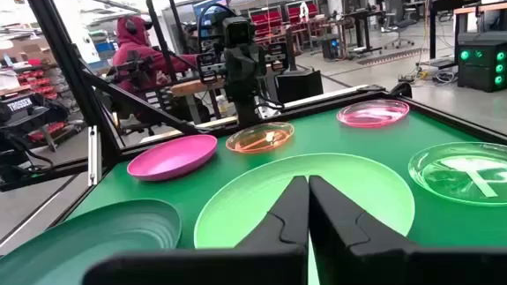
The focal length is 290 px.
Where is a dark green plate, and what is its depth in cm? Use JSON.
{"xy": [134, 225], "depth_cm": 42.7}
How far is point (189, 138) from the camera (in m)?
0.726
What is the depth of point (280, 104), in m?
0.792
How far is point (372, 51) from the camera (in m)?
5.432
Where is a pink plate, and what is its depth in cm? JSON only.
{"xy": [169, 160], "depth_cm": 66.4}
